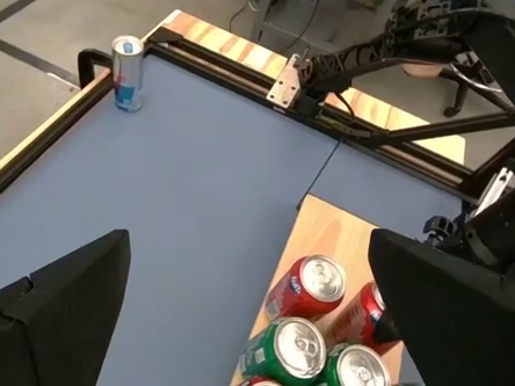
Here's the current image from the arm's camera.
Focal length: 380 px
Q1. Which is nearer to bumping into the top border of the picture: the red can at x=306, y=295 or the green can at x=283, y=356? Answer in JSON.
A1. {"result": "the red can"}

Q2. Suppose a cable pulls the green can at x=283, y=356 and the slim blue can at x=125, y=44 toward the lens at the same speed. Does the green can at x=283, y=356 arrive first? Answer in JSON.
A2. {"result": "yes"}

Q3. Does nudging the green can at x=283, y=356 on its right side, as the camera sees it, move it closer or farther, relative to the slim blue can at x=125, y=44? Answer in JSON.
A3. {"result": "closer"}

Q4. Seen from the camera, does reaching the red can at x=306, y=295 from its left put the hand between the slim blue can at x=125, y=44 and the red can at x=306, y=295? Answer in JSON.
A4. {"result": "yes"}

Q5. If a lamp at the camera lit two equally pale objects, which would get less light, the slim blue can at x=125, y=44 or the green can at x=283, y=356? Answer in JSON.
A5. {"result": "the slim blue can"}

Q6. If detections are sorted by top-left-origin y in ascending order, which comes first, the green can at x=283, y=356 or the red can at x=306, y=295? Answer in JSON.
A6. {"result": "the red can"}

